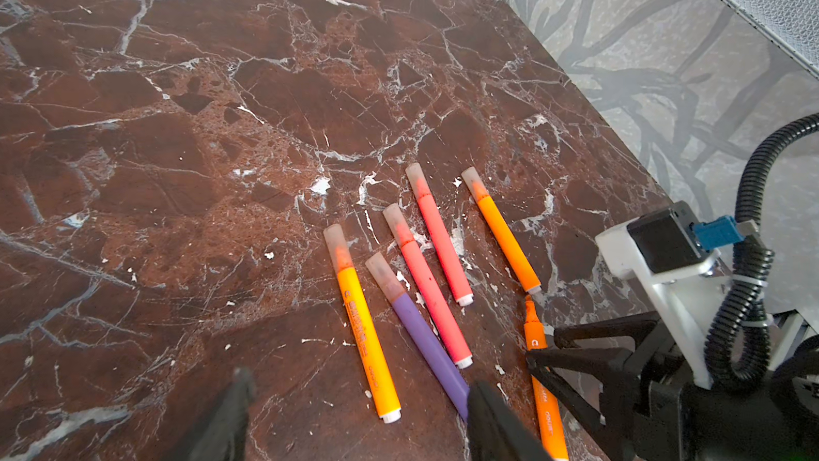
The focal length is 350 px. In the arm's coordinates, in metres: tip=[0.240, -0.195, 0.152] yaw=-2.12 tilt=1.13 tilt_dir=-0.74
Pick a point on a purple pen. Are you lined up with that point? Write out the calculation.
Purple pen: at (447, 373)
Spot straight below the gripper: (265, 441)
Gap right in the image ~ 0.123 m
Gap up in the image ~ 0.039 m
Image right, in the arm's axes = (cos(yaw), sin(yaw)) = (cos(-2.12), sin(-2.12)) = (-0.522, -0.853)
Image up, in the arm's axes = (-sin(yaw), cos(yaw)) = (0.853, -0.522)
Move = gap right * image right + gap up * image up = 0.123 * (-0.522, -0.853) + 0.039 * (0.853, -0.522) = (-0.031, -0.125) m
New position = tip + move = (0.240, -0.195) + (-0.031, -0.125) = (0.209, -0.320) m
Length of the move = sqrt((-0.031)**2 + (-0.125)**2) = 0.129 m
Lined up (within 0.02 m)? 0.129 >= 0.02, so no
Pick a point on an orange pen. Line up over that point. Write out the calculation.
Orange pen: at (547, 405)
Spot straight below the gripper: (265, 441)
Gap right in the image ~ 0.208 m
Gap up in the image ~ 0.022 m
Image right, in the arm's axes = (cos(yaw), sin(yaw)) = (cos(-2.12), sin(-2.12)) = (-0.522, -0.853)
Image up, in the arm's axes = (-sin(yaw), cos(yaw)) = (0.853, -0.522)
Move = gap right * image right + gap up * image up = 0.208 * (-0.522, -0.853) + 0.022 * (0.853, -0.522) = (-0.090, -0.189) m
New position = tip + move = (0.240, -0.195) + (-0.090, -0.189) = (0.150, -0.384) m
Length of the move = sqrt((-0.090)**2 + (-0.189)**2) = 0.209 m
Lined up before the move (within 0.02 m)? 0.209 >= 0.02, so no
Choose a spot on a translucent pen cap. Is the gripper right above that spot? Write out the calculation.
Translucent pen cap: at (334, 233)
Spot straight below the gripper: (265, 441)
Gap right in the image ~ 0.033 m
Gap up in the image ~ 0.129 m
Image right, in the arm's axes = (cos(yaw), sin(yaw)) = (cos(-2.12), sin(-2.12)) = (-0.522, -0.853)
Image up, in the arm's axes = (-sin(yaw), cos(yaw)) = (0.853, -0.522)
Move = gap right * image right + gap up * image up = 0.033 * (-0.522, -0.853) + 0.129 * (0.853, -0.522) = (0.093, -0.095) m
New position = tip + move = (0.240, -0.195) + (0.093, -0.095) = (0.333, -0.290) m
Length of the move = sqrt(0.093**2 + (-0.095)**2) = 0.133 m
Lined up (within 0.02 m)? 0.133 >= 0.02, so no
